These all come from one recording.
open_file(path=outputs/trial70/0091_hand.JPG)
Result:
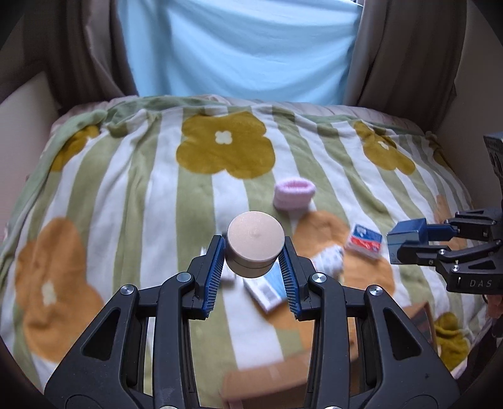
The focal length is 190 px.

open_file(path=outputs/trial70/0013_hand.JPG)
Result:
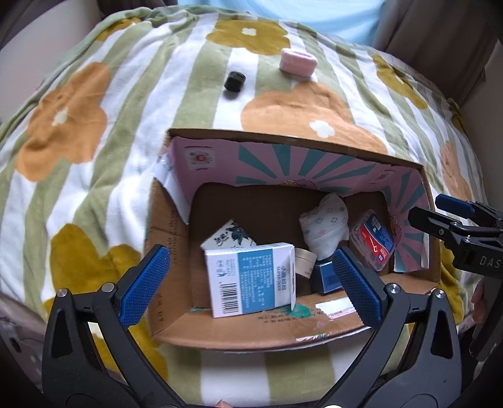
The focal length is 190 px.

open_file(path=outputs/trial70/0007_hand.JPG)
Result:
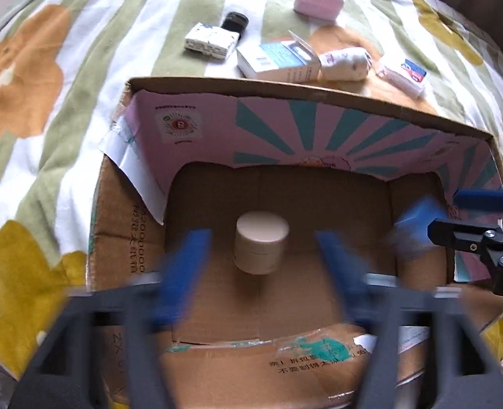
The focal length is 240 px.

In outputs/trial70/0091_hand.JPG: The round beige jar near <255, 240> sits 10.8 centimetres from the camera.
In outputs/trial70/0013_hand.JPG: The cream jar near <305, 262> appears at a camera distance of 20.8 centimetres.
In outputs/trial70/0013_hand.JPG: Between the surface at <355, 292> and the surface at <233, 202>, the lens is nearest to the surface at <355, 292>.
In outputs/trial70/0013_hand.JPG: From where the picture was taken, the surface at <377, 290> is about 6.4 centimetres away.
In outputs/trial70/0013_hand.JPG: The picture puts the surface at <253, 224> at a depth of 22.2 centimetres.
